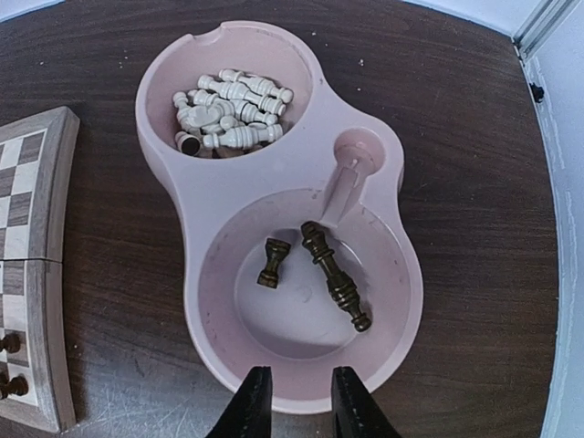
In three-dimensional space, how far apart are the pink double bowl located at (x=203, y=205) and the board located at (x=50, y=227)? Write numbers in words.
Six inches.
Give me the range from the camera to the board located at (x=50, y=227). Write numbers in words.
Eight inches.
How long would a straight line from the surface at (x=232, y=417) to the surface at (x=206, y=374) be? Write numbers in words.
Six inches.
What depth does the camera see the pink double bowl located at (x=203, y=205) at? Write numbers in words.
Seven inches.
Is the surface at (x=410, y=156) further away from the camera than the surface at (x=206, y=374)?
Yes.
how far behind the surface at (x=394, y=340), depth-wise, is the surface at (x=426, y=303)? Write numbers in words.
Two inches.
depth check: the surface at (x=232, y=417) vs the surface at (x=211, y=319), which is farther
The surface at (x=211, y=319).
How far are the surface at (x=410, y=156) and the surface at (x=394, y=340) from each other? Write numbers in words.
Six inches.
